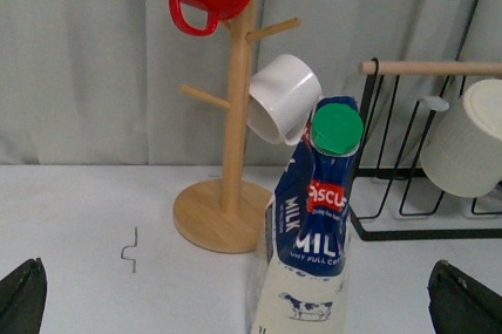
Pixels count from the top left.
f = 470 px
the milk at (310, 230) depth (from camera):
0.291 meters
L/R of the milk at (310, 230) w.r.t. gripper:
right
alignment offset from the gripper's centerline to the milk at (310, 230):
right: 0.068 meters / down: 0.111 meters
